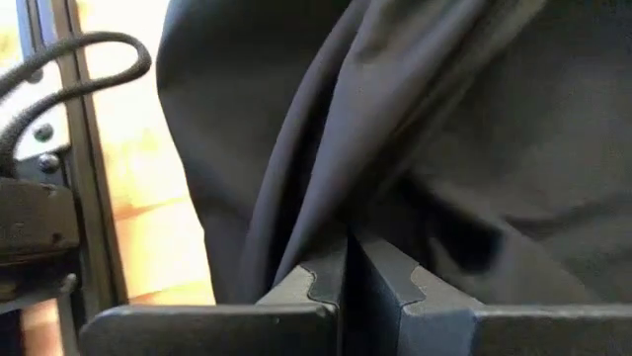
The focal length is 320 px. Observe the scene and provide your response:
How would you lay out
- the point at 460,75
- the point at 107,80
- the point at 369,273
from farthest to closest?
the point at 107,80
the point at 460,75
the point at 369,273

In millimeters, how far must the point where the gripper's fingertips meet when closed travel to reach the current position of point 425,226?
41

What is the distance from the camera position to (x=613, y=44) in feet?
0.45

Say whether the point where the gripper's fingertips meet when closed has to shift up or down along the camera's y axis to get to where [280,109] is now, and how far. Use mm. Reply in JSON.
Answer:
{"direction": "up", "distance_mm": 51}

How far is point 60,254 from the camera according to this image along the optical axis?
0.14m

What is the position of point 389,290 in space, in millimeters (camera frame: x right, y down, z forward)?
(14, 22, 64)

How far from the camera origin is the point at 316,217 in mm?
89

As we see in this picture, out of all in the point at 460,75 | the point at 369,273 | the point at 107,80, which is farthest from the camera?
the point at 107,80

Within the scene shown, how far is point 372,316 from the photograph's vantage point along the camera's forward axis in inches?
2.98

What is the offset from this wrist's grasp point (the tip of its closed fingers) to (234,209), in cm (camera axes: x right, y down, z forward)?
(-4.6, -0.7, 2.8)

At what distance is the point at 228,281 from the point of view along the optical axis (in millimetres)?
141

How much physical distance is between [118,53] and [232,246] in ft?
0.43

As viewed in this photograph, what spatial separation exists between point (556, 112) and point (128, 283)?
218mm

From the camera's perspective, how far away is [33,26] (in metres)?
0.18

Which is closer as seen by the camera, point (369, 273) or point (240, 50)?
point (369, 273)

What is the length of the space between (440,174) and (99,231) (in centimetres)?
16.8

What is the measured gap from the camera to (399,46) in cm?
11.1

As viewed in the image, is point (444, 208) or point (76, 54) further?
point (76, 54)

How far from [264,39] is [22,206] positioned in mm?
117

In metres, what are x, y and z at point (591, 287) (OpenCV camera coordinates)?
(0.108, 0.042, 0.125)

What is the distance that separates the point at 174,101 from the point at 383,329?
0.419ft

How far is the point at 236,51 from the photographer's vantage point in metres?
0.14

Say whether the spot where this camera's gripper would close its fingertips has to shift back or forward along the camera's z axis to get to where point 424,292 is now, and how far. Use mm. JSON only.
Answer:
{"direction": "back", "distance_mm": 48}

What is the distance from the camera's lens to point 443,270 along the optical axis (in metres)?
0.13

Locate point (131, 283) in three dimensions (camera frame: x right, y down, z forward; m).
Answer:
(-0.096, 0.053, 0.163)

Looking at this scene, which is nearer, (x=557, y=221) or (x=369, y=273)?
(x=369, y=273)

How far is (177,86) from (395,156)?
0.10 meters
